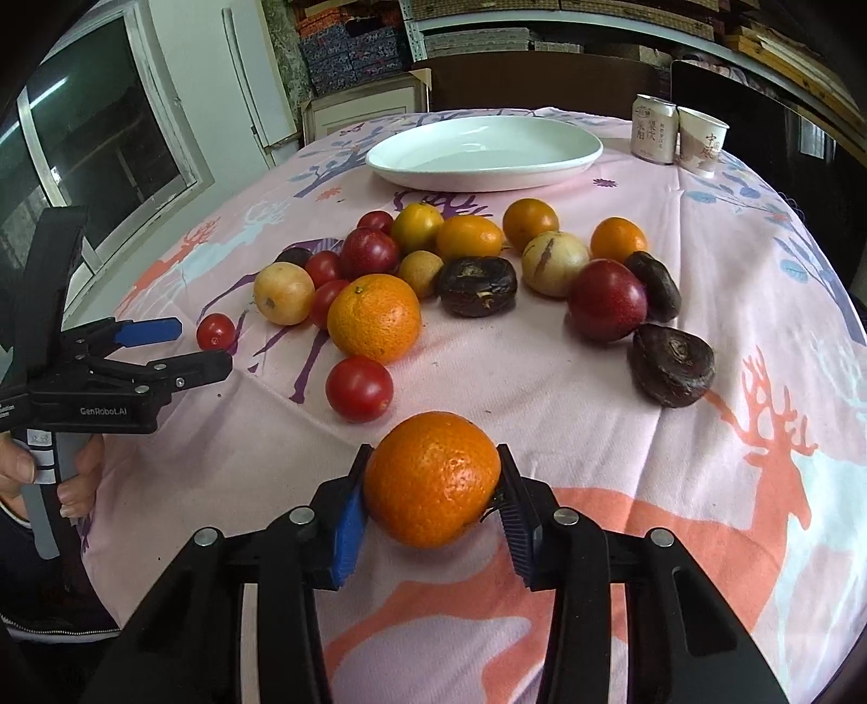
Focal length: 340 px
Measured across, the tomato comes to 0.030 m.
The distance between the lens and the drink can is 0.262 m.
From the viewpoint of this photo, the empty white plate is 0.340 m away.
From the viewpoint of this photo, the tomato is 0.136 m away.
